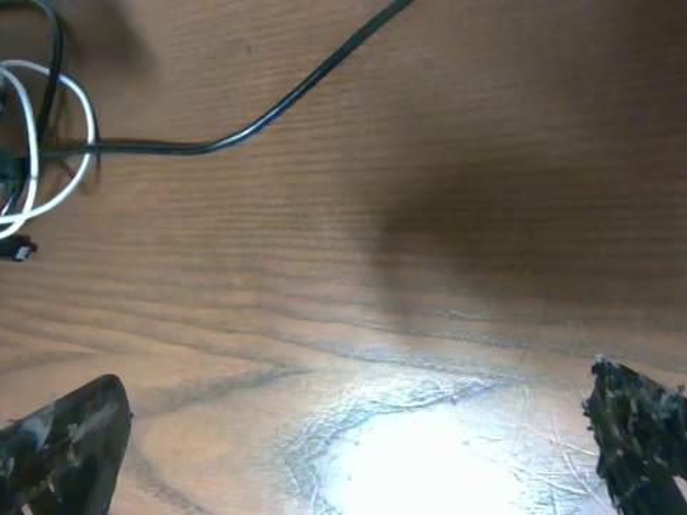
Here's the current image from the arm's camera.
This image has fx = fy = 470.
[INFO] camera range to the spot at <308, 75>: 0.201 m
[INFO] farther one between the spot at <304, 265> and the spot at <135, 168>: the spot at <135, 168>
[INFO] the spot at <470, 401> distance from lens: 0.169 m
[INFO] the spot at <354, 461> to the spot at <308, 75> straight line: 0.162 m
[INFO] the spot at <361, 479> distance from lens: 0.180 m
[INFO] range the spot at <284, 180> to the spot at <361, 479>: 0.126 m
